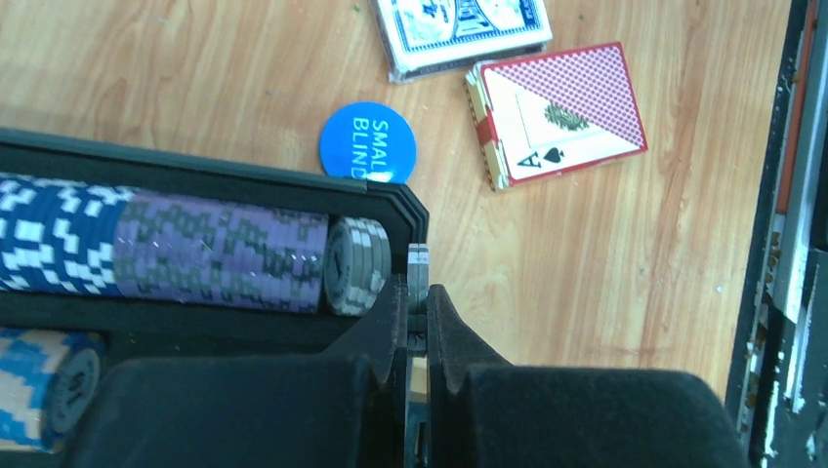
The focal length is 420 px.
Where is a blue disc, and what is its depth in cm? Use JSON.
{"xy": [366, 140], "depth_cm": 21.7}
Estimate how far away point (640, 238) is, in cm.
25.6
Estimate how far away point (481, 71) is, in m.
0.216
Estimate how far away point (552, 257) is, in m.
0.243
